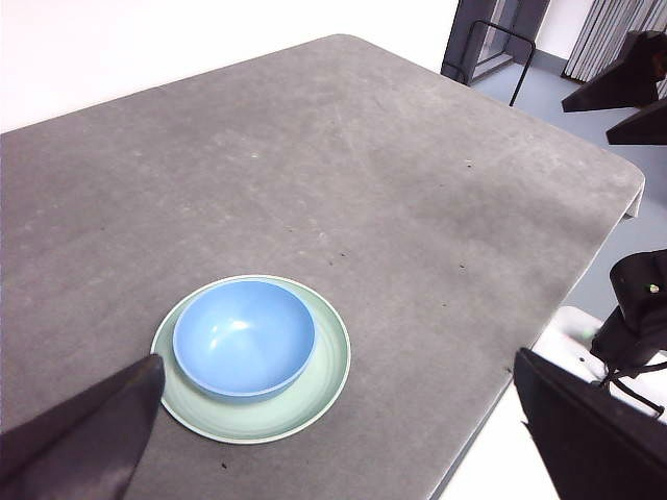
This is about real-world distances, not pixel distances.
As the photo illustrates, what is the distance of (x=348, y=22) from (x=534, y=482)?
3.723 ft

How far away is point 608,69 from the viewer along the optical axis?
0.402 m

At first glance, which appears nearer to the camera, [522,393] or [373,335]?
[522,393]

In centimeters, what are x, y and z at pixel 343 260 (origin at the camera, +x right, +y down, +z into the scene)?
(0.3, 1.4, 62.8)

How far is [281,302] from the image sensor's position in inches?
21.20

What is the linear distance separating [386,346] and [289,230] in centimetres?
21.9

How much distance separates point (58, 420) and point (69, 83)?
83.6 centimetres

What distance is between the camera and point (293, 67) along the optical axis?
40.93 inches

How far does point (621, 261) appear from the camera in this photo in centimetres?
50.7

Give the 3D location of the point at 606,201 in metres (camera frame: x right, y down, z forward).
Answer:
(0.457, -0.085, 0.821)

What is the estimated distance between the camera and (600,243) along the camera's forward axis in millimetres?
736

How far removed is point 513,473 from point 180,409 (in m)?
0.323

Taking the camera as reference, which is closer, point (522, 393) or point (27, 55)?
point (522, 393)

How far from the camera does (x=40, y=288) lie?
0.535 meters

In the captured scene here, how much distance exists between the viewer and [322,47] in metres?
1.137

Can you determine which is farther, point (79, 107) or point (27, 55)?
point (79, 107)

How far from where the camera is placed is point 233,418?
45.7 cm
